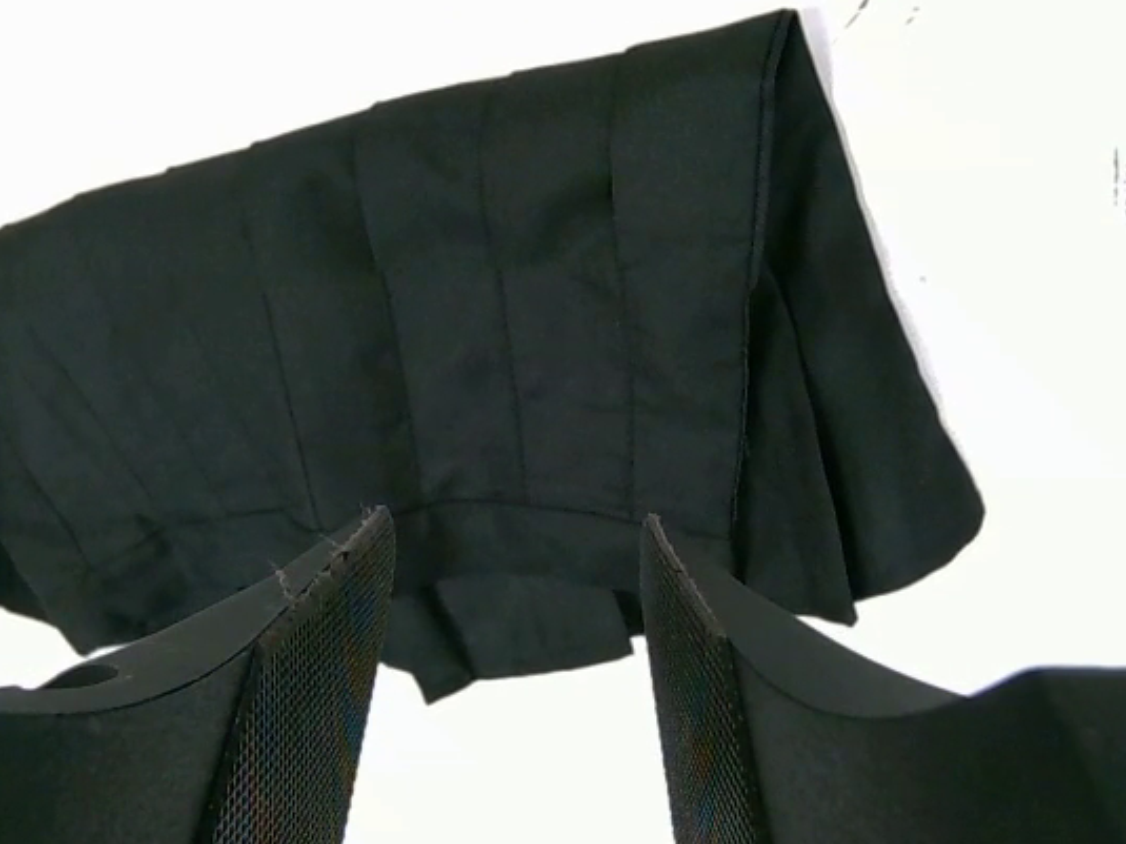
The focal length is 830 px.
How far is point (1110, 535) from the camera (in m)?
0.263
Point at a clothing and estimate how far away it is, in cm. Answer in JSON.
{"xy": [535, 310], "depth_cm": 28.1}
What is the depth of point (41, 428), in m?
0.365
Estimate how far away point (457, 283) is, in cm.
28.4
